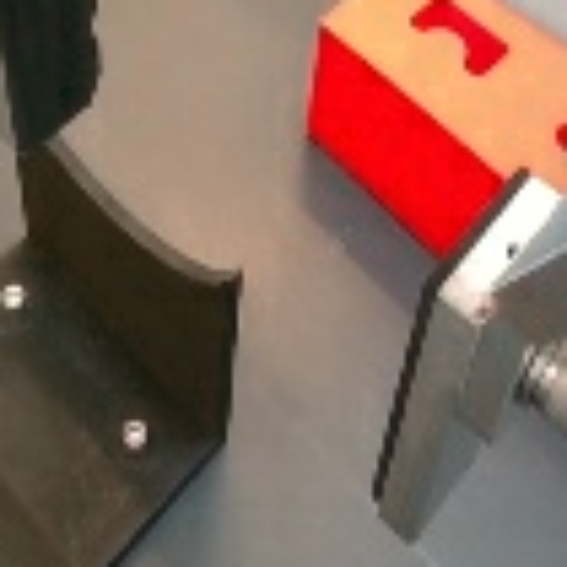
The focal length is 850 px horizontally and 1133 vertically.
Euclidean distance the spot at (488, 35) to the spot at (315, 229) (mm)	103
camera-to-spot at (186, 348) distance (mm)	318
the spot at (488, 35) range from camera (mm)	418
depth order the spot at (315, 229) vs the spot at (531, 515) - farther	spot at (315, 229)
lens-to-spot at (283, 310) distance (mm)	379
